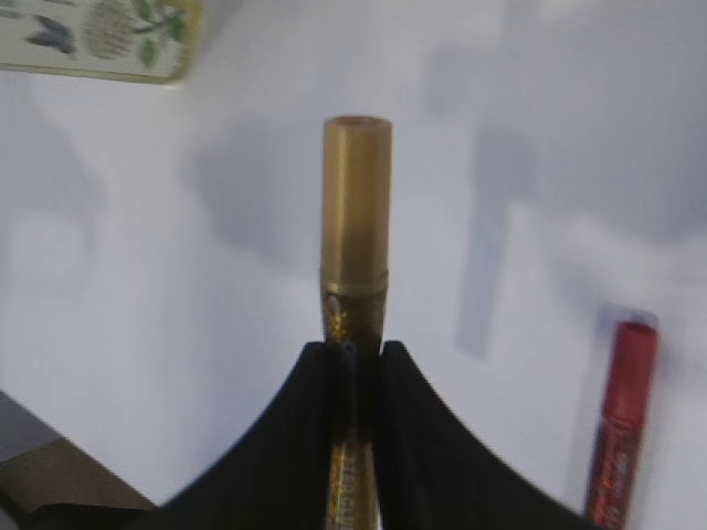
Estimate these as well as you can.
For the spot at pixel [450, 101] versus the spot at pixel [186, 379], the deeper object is the spot at pixel [186, 379].
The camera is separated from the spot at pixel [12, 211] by 0.50m.
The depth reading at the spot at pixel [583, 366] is 0.20m.
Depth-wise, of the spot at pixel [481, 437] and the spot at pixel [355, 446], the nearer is the spot at pixel [355, 446].
